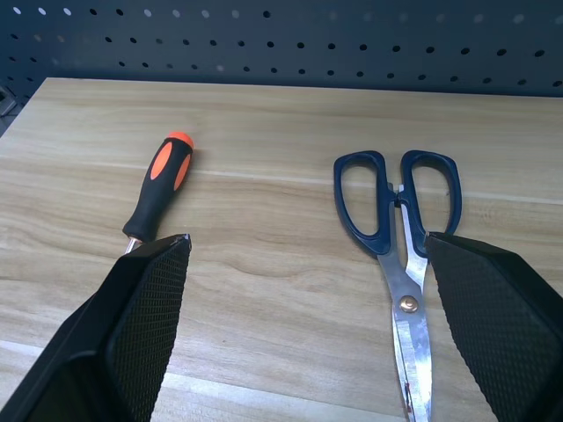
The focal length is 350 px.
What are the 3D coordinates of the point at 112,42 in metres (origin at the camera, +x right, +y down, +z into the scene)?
(-0.153, -0.154, 0.310)

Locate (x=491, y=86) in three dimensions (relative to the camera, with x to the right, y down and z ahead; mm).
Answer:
(164, -99, 269)

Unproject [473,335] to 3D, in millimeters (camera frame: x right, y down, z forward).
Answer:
(44, 28, 78)

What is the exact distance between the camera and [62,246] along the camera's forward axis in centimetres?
25.1

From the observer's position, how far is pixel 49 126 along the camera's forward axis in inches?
12.75

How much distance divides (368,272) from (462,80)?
0.175m

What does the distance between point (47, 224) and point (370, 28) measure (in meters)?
0.284

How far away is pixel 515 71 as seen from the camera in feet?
0.837

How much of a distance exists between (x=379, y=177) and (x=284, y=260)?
8.9 centimetres

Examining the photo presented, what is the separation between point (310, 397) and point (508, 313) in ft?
0.467

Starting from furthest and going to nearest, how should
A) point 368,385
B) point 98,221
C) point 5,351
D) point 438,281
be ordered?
point 98,221 → point 5,351 → point 368,385 → point 438,281

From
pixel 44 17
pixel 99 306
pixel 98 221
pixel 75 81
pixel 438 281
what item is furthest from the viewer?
pixel 75 81

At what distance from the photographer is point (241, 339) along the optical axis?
0.202 m

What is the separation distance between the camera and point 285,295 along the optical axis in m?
0.213

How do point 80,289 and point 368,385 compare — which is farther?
point 80,289

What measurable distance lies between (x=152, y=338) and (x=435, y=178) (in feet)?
0.732

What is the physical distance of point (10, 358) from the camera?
0.697 feet

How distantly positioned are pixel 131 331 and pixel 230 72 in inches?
11.35

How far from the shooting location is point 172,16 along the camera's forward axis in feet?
0.904

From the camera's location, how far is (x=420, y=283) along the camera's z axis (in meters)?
0.205

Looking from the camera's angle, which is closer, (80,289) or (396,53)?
(80,289)

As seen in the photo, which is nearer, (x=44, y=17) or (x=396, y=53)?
(x=396, y=53)

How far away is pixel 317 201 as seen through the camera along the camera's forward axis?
0.245 meters
